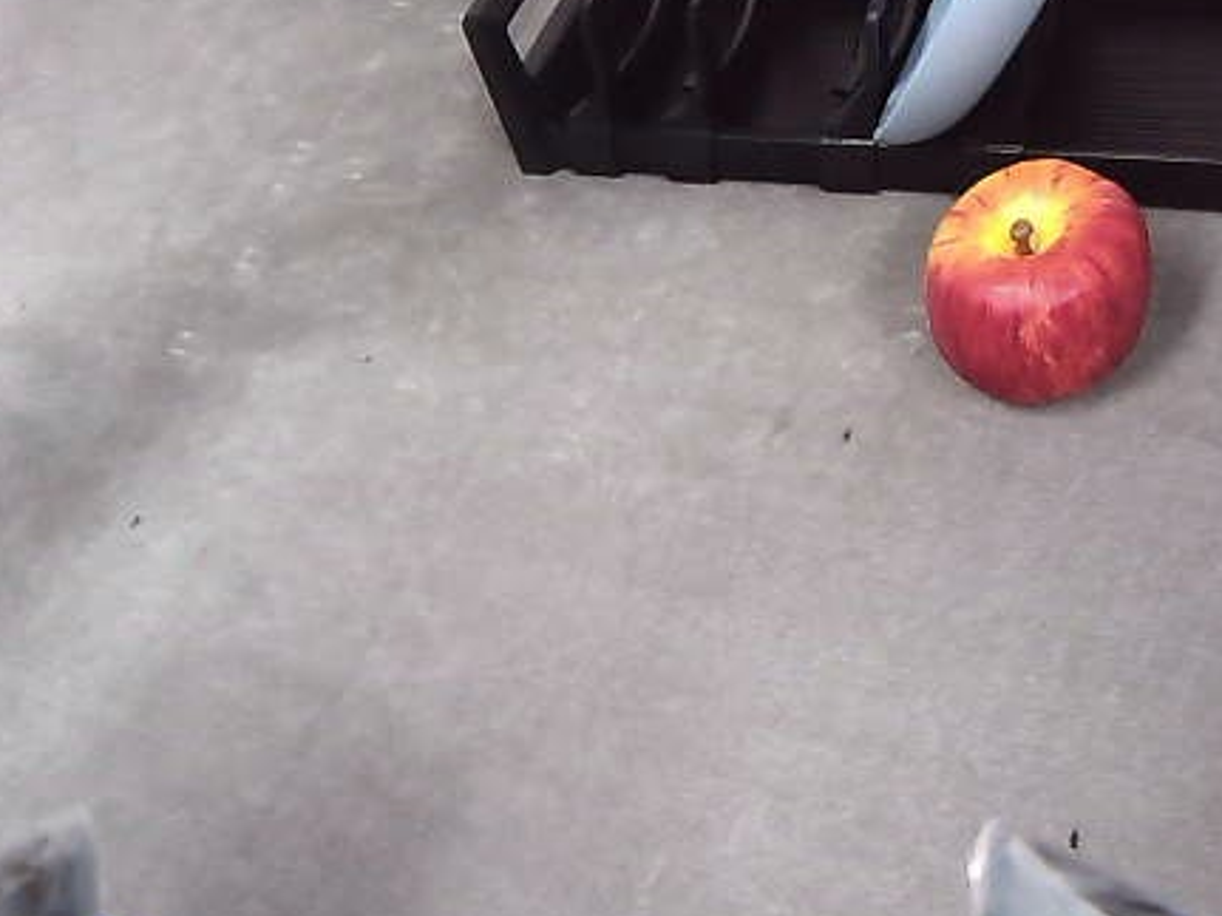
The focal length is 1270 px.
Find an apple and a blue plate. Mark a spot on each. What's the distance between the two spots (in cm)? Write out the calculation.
Apple: at (1036, 276), depth ≈ 39.1 cm
Blue plate: at (979, 32), depth ≈ 39.7 cm
Gap in the image plane ≈ 7.8 cm
Depth gap = 39.7 - 39.1 = 0.6 cm
Total distance = √(gap in the image plane² + depth gap²) = √(7.8² + 0.6²) = 7.8 cm
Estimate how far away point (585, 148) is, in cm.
56.1
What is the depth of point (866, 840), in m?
0.385
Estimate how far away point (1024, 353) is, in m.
0.404
